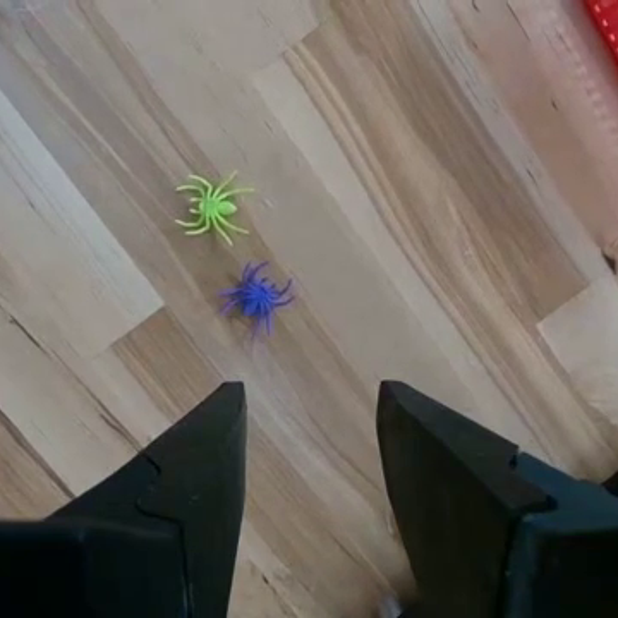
<question>Tell me which way, left or right, the TCP should go for the green spider at (215, 205).
A: left B: right</question>
<answer>A</answer>
<question>How far must the end effector move forward until its tips are level with the green spider at (215, 205)?
A: 15.2 centimetres B: 25.6 centimetres</question>
<answer>A</answer>
<question>Up or down from the gripper's aim in the wrist cam: how far to the green spider at (215, 205)?</question>
<answer>up: 1.2 centimetres</answer>
